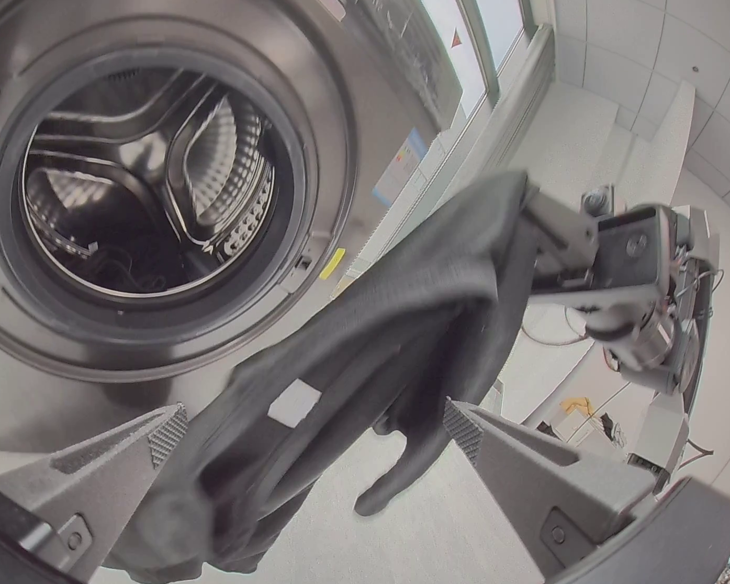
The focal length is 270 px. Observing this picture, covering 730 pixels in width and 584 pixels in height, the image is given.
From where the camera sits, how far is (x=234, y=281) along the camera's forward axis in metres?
0.347

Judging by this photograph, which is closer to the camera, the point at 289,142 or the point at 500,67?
the point at 289,142

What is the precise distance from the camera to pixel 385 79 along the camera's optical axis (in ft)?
0.845

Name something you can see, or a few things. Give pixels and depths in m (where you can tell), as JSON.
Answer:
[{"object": "hanging cloth", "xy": [394, 330]}, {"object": "drum", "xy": [122, 257], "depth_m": 0.279}]

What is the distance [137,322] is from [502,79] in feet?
8.683

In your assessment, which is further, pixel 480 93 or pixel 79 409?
pixel 480 93

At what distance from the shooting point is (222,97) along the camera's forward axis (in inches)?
14.71

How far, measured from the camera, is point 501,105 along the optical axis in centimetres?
172.0

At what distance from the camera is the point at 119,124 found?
0.266 metres

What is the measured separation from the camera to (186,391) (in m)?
0.355

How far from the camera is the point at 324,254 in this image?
0.383m

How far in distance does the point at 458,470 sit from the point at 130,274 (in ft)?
4.136

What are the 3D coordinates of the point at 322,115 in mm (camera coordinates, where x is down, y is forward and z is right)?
(-184, 247, -39)

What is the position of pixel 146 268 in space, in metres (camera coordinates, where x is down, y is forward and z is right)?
(-0.035, 0.357, -0.359)

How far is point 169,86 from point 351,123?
330 millimetres

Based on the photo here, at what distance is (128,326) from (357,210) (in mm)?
330

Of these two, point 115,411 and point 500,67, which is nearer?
point 115,411

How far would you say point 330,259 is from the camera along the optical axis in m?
0.396
